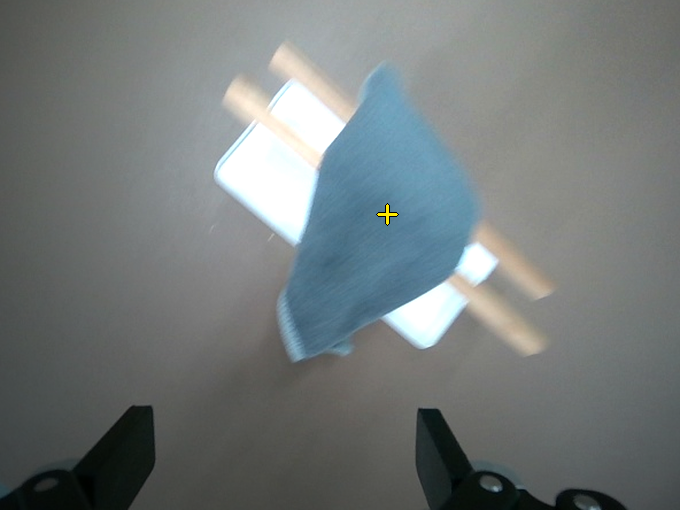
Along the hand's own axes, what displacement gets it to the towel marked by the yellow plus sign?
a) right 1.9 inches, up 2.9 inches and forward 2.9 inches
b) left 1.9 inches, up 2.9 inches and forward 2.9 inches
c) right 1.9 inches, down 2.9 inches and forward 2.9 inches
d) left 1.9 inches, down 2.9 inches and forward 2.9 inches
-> a) right 1.9 inches, up 2.9 inches and forward 2.9 inches
